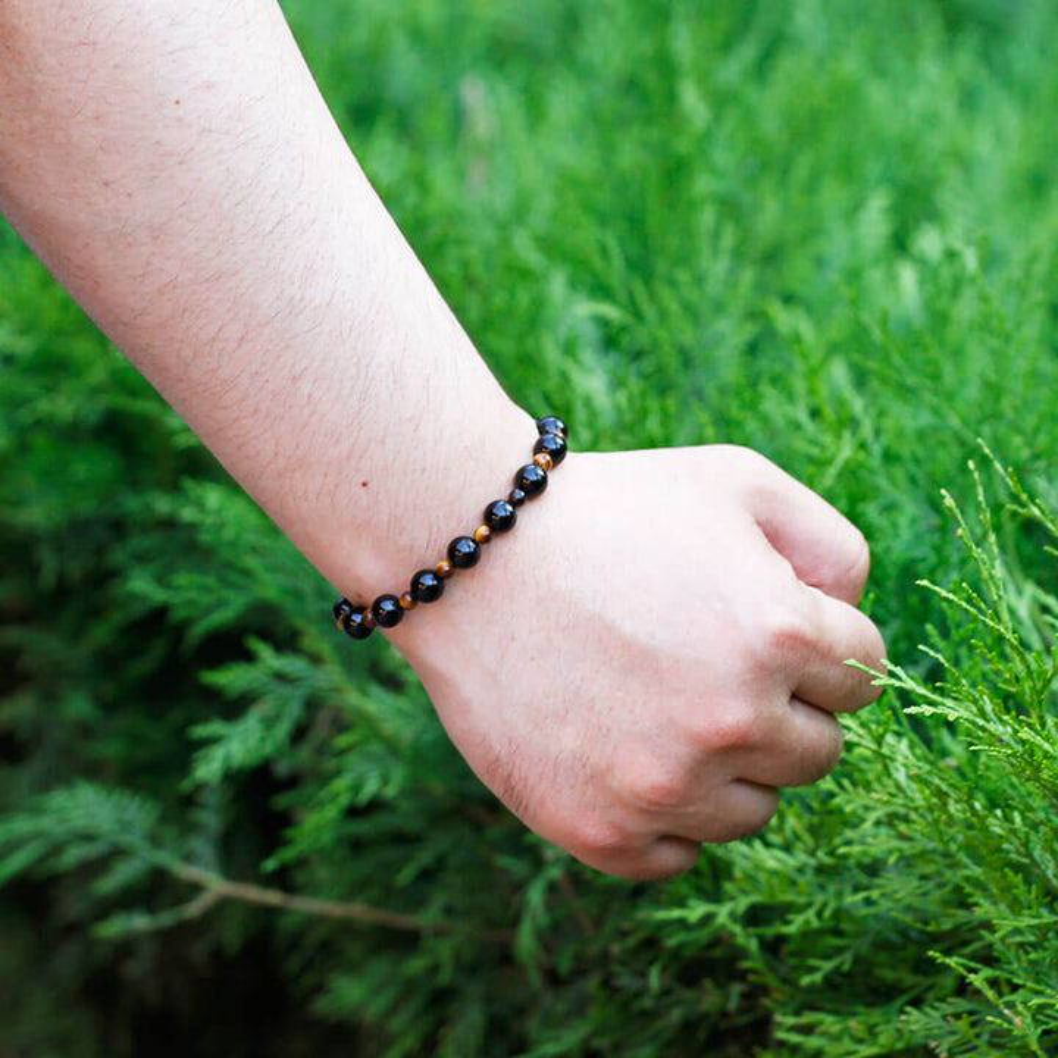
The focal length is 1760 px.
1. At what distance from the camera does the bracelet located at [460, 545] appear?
Along the camera's viewing axis, the bracelet located at [460, 545] is 38 centimeters out.
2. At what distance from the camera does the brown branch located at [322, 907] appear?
Along the camera's viewing axis, the brown branch located at [322, 907] is 57 centimeters out.
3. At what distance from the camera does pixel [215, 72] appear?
Along the camera's viewing axis, pixel [215, 72] is 37 centimeters out.
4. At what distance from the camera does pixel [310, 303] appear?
Along the camera's viewing axis, pixel [310, 303] is 38 centimeters out.
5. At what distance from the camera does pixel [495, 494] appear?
Along the camera's viewing axis, pixel [495, 494] is 39 centimeters out.
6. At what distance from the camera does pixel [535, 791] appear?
Along the camera's viewing axis, pixel [535, 791] is 40 centimeters out.
